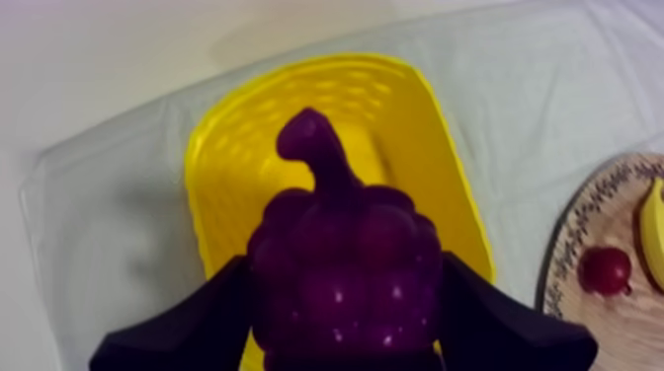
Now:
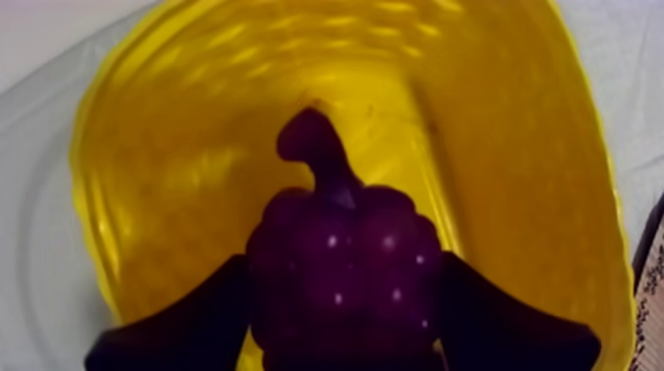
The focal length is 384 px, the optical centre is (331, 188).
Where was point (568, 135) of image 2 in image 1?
[441, 153]
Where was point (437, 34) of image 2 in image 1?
[379, 104]
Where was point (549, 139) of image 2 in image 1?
[435, 157]
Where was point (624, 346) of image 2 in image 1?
[488, 269]
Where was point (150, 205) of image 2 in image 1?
[218, 197]
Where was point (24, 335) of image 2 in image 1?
[87, 311]
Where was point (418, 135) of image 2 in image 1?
[376, 167]
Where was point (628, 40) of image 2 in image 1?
[536, 94]
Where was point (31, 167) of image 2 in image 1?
[112, 184]
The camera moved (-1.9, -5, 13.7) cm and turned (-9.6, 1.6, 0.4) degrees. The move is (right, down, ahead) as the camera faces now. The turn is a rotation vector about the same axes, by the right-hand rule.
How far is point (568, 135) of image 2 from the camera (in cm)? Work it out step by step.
Match in image 1: (441, 153)
Lens distortion: too large to triangulate
Depth by eye ~ 12.5 cm
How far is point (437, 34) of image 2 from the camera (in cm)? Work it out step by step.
Match in image 1: (379, 104)
Lens distortion: too large to triangulate
Depth by eye ~ 17.1 cm
